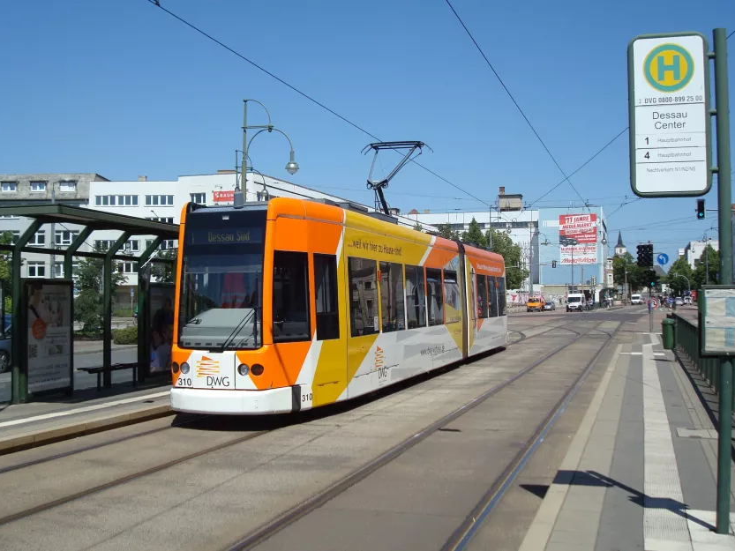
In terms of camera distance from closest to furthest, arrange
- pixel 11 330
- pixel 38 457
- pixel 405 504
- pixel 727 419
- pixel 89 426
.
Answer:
1. pixel 727 419
2. pixel 405 504
3. pixel 38 457
4. pixel 89 426
5. pixel 11 330

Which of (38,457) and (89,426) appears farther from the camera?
(89,426)

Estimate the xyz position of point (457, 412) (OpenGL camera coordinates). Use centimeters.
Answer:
(150, -228, -1218)

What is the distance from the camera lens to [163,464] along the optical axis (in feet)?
27.3

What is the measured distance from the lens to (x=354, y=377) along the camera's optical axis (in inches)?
475

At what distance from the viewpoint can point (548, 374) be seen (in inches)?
730

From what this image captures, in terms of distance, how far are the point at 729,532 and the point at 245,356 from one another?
20.9ft

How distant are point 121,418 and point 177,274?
2.31 metres

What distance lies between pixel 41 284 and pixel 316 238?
5.23 metres

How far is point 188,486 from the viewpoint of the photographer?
7.33m

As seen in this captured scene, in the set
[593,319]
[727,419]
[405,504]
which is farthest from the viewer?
[593,319]

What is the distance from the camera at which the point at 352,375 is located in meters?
12.0

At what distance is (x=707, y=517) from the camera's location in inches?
240

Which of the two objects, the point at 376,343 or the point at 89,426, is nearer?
the point at 89,426

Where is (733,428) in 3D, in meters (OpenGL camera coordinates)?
(5.18, -2.16, -10.41)

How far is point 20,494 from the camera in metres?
7.00

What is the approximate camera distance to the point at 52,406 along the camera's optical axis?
1220cm

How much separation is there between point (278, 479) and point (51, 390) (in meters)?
7.13

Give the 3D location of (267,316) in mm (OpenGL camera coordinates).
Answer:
(-1399, -570, -10194)

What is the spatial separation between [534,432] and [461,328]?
9082 mm

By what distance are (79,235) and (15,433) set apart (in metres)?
4.31

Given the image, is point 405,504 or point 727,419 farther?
point 405,504

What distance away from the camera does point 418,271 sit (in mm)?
15688
